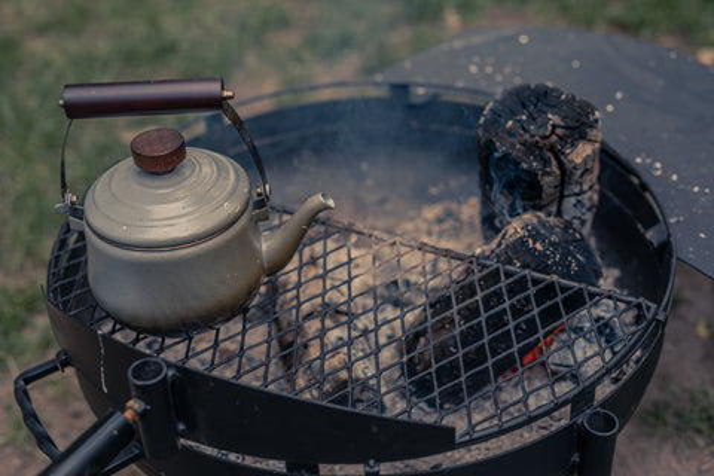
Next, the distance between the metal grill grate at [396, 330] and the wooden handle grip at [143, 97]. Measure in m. 0.373
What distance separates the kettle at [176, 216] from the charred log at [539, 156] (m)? 0.396
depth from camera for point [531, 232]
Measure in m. 1.039
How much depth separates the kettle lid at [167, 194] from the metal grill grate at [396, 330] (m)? 0.228
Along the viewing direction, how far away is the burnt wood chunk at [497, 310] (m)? 0.973
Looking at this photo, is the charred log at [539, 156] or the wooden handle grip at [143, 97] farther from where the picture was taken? charred log
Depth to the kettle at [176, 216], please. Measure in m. 0.877
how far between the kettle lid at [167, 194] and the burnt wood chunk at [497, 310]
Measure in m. 0.312
